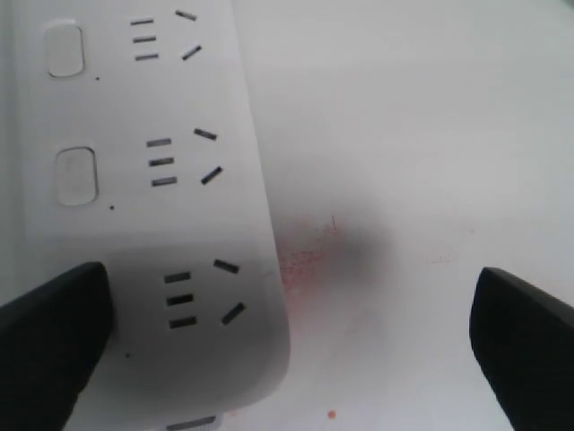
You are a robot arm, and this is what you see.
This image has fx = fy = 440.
Going to the power strip and then back again, does the gripper move rightward first, in the camera's view? -> no
If the image were rotated by two quarter turns, would the power strip sit on the left or right? -> right
